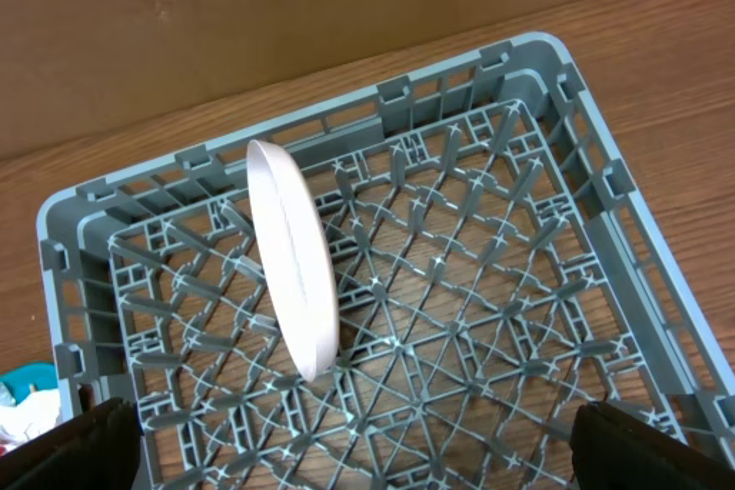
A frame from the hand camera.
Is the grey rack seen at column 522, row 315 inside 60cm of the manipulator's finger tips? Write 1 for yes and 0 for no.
1
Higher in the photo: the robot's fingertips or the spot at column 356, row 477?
the robot's fingertips
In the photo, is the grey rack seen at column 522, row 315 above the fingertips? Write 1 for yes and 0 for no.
1
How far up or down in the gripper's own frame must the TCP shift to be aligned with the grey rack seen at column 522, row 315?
down 16.2cm
